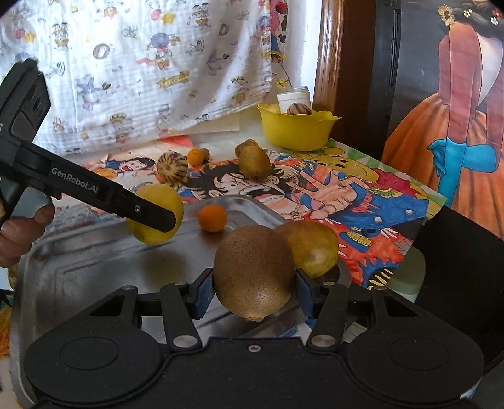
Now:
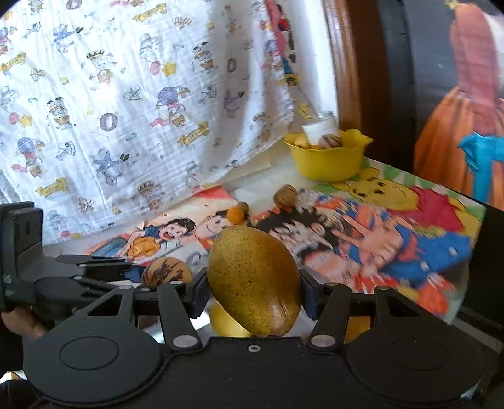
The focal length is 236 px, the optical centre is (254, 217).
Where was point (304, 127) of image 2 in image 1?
[278, 96]
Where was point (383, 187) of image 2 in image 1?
[345, 163]
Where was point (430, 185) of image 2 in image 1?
[393, 170]
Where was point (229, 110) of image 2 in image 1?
[211, 68]
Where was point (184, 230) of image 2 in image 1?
[144, 165]
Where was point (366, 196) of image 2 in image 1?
[327, 165]
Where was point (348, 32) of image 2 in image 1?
[339, 25]
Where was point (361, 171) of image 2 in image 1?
[326, 148]
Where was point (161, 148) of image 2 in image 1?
[141, 85]
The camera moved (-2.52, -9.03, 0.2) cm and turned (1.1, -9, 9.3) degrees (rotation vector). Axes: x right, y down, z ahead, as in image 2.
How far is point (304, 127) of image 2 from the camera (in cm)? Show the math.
In image 1: (278, 96)
Lens distortion: too large to triangulate
Estimated depth: about 51.1 cm
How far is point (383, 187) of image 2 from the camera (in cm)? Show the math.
In image 1: (345, 163)
Lens distortion: too large to triangulate
Estimated depth: about 48.7 cm
